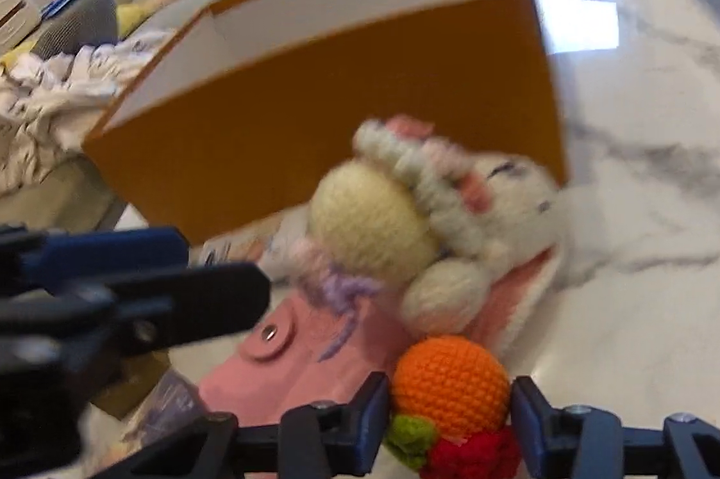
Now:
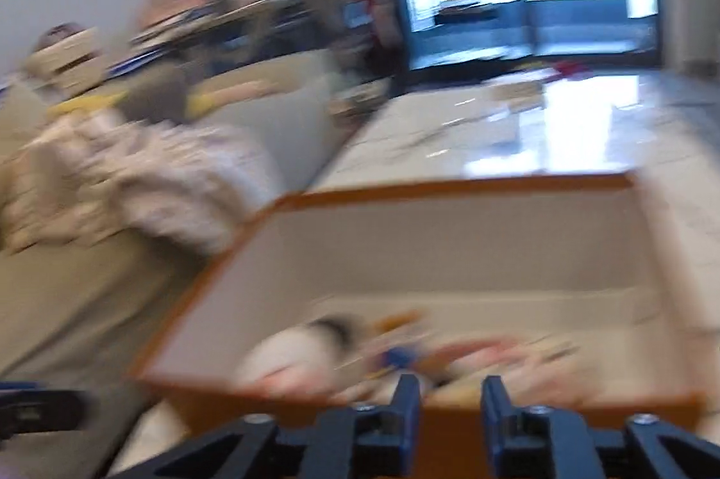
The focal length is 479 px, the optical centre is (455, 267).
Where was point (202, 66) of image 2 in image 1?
out of view
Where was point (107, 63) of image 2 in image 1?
[40, 7]
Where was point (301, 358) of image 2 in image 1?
hidden
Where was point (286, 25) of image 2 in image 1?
out of view
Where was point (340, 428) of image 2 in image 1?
on the gripper
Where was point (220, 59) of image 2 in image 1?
out of view
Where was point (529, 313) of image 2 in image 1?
hidden
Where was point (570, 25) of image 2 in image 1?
out of view
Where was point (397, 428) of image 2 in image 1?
on the gripper
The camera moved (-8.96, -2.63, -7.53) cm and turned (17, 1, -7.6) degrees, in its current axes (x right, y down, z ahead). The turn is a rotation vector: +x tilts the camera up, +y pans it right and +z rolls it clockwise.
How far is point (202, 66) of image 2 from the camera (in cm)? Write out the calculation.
In image 1: out of view, so can't triangulate
Depth ≈ 177.5 cm
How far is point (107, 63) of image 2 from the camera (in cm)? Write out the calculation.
In image 1: (40, 7)
Lens distortion: too large to triangulate
Depth ≈ 130.2 cm
